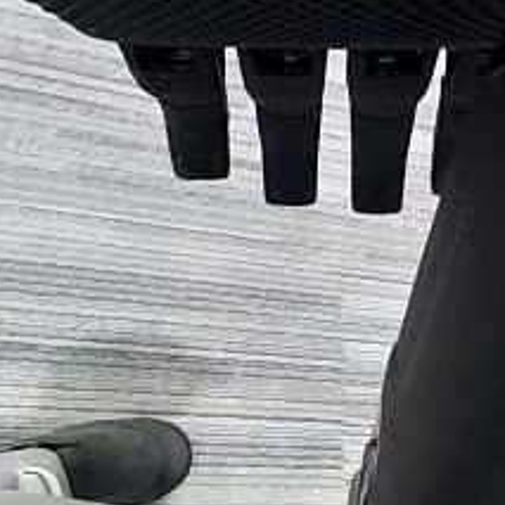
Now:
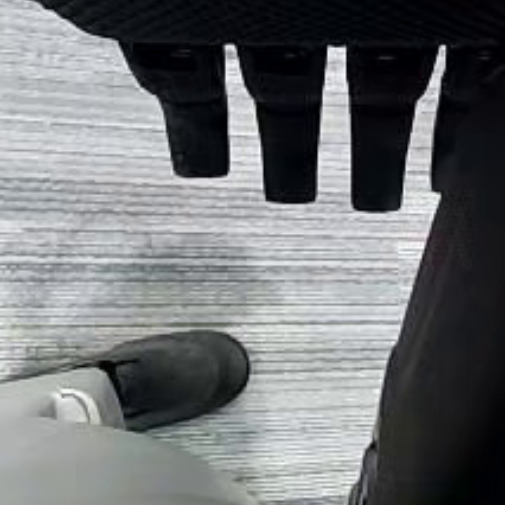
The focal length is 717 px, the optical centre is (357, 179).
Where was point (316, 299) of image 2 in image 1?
[263, 394]
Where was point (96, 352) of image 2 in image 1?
[36, 434]
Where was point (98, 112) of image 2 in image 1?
[68, 200]
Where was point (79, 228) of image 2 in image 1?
[35, 309]
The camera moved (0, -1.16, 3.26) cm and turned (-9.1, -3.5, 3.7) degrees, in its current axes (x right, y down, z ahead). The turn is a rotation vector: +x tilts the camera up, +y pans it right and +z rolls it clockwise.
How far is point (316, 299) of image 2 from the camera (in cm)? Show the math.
Match in image 1: (263, 394)
Lens distortion: small
Without the rotation = (263, 394) rotated by (9.1, 3.5, -3.7) degrees = (320, 278)
Disparity in y = 278 - 299 = -21 px
Pixels from centre = 278 - 179 = 99 px
Depth = (focal length * move down - pixels from centre * move ahead) / disparity = (717 * (-1.16) - 99 * 3.26) / (-21) = (-831.72 - 322.74) / (-21) = -1154.46 / (-21) = 55.0 cm
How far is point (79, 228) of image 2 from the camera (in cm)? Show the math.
Match in image 1: (35, 309)
Lens distortion: small
Without the rotation = (35, 309) rotated by (9.1, 3.5, -3.7) degrees = (96, 210)
Disparity in y = 210 - 228 = -18 px
Pixels from centre = 210 - 179 = 31 px
Depth = (focal length * move down - pixels from centre * move ahead) / disparity = (717 * (-1.16) - 31 * 3.26) / (-18) = (-831.72 - 101.06) / (-18) = -932.78 / (-18) = 51.8 cm
